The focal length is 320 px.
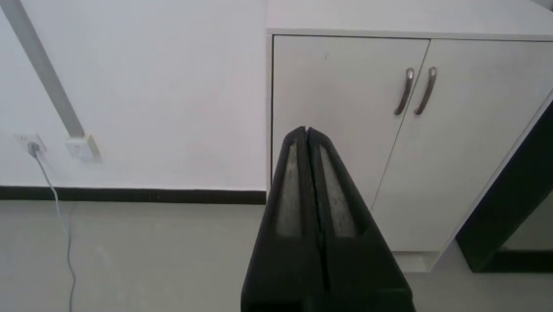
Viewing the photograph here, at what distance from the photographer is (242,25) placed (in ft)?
2.42

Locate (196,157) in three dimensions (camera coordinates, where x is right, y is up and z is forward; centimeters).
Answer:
(-25.6, -0.4, 102.6)

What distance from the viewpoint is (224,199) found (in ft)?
3.78

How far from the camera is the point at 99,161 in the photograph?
3.395 feet

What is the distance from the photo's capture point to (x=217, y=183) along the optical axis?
1110mm

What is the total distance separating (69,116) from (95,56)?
0.22m

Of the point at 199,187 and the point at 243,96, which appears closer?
the point at 243,96

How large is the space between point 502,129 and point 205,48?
0.67 meters

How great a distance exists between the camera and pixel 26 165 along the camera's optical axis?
1052 millimetres

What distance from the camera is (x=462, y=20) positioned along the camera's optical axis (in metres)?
0.52

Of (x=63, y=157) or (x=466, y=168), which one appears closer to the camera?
(x=466, y=168)

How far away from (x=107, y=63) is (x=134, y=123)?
188mm

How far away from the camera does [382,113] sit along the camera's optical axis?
0.57m

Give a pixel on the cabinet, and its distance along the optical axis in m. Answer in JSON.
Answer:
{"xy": [349, 99], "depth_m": 0.548}

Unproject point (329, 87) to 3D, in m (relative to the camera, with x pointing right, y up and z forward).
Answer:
(0.088, 0.114, 0.530)

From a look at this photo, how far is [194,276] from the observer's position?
3.246 feet

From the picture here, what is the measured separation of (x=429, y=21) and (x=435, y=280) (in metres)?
0.83
